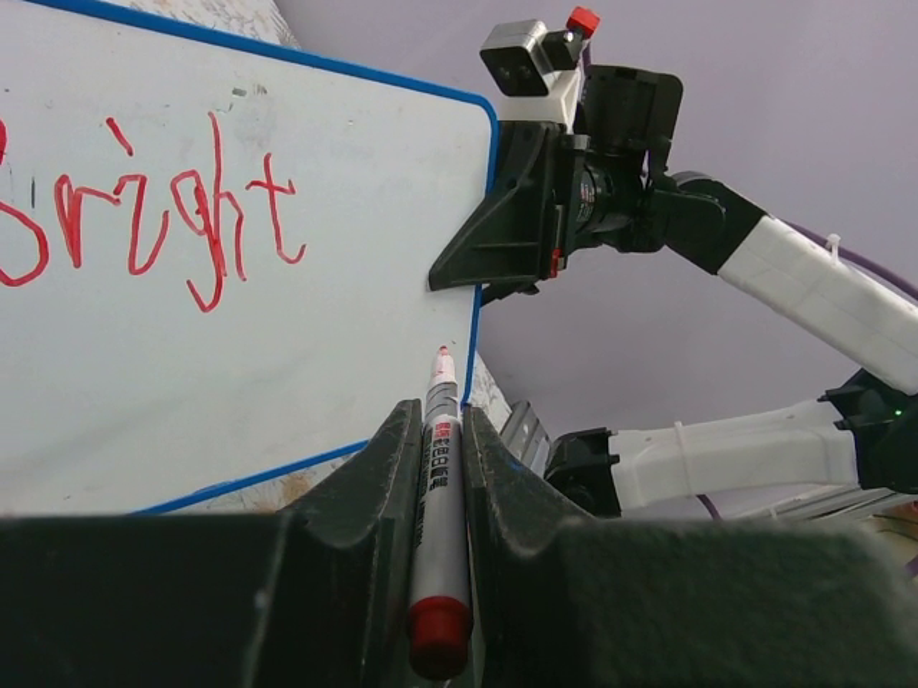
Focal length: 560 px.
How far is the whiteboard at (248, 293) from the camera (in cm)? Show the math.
Actual span: about 20.6 cm
Edges: (248, 39), (248, 483)
Span in pixels = 483 - 39 = 444 px
Distance = focal length * actual span / span in pixels = 560 * 20.6 / 444 = 26.0 cm
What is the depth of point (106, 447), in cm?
23.4
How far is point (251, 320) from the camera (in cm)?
26.9
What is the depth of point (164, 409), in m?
0.248
